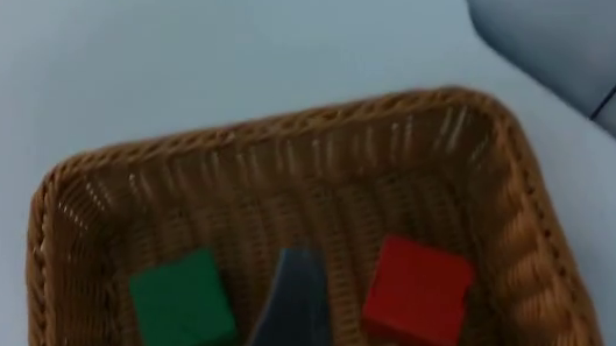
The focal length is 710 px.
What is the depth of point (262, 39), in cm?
53.5
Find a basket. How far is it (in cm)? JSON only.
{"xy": [267, 129], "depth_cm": 43.0}
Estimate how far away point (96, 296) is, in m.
0.436
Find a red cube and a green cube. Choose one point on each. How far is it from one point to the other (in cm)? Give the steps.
Red cube: pixel (417, 292), depth: about 38.0 cm
Green cube: pixel (182, 304), depth: about 38.6 cm
Offset across the image: about 12.6 cm
Depth offset = 38.6 - 38.0 = 0.6 cm
Straight-line distance = sqrt(offset across the image^2 + depth offset^2) = sqrt(12.6^2 + 0.6^2) = 12.6 cm
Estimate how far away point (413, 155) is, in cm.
45.6
